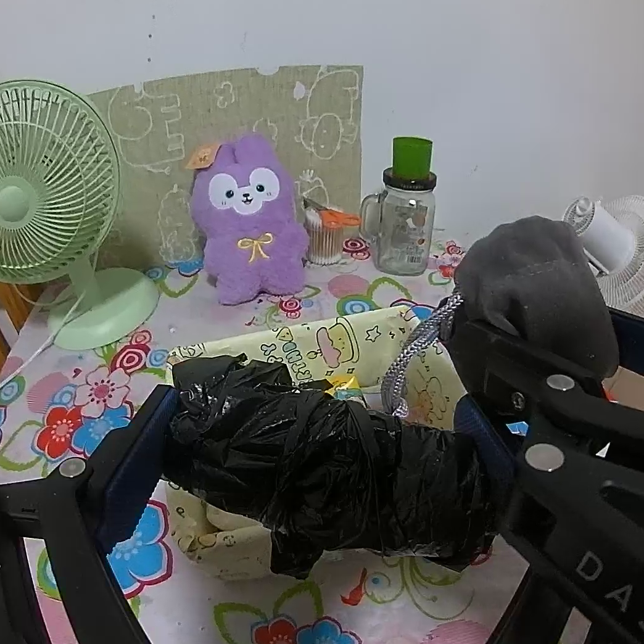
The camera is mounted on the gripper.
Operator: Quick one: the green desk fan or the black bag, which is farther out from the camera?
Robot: The green desk fan.
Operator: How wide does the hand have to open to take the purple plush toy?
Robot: 12.0 centimetres.
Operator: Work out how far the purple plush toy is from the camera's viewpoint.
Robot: 45.6 centimetres.
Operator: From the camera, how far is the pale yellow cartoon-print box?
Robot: 14.7 centimetres.
